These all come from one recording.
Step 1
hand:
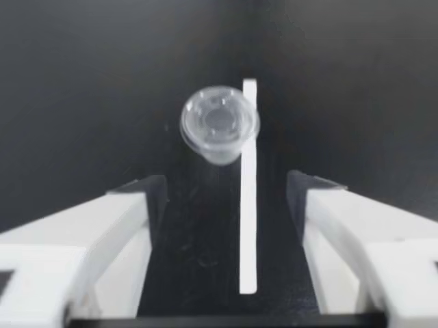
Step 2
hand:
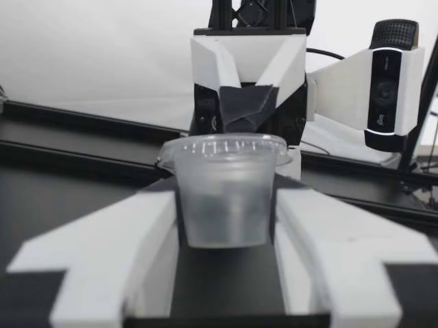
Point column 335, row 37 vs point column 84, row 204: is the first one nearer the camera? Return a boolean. false
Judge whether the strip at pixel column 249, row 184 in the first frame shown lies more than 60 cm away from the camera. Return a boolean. false
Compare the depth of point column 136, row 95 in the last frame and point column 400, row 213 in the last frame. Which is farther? point column 136, row 95 in the last frame
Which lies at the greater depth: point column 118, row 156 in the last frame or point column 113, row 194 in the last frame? point column 118, row 156 in the last frame
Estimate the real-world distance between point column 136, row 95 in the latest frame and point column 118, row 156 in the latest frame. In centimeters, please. 25.6 cm
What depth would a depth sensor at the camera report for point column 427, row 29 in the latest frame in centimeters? 77.4 cm
